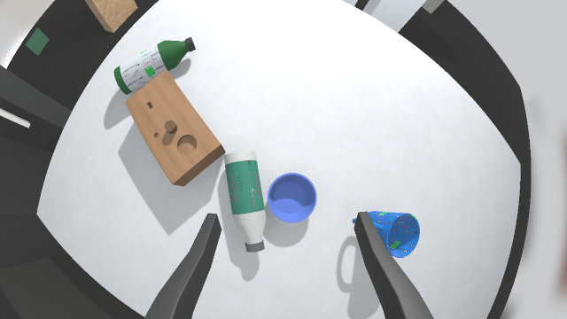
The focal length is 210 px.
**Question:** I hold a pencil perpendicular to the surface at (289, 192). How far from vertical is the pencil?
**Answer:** 0 degrees

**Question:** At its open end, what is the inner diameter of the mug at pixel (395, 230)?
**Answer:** 3 inches

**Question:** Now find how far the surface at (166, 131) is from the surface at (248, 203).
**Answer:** 7 inches

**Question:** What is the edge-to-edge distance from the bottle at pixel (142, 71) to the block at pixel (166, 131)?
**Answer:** 1 inch

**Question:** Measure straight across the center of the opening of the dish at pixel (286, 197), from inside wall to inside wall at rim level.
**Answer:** 3 inches

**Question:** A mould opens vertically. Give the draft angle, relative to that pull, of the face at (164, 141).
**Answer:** 90 degrees

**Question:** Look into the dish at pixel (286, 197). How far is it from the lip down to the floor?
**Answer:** 1 inch

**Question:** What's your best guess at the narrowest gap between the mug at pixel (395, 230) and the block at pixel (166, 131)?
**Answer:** 10 inches

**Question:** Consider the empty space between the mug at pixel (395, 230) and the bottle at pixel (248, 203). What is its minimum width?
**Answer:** 6 inches

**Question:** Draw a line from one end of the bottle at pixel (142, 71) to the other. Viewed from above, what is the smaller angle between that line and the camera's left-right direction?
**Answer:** 29 degrees

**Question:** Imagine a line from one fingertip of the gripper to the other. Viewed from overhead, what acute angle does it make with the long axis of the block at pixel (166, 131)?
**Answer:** 50 degrees

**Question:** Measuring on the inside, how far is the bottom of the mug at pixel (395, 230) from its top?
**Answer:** 4 inches

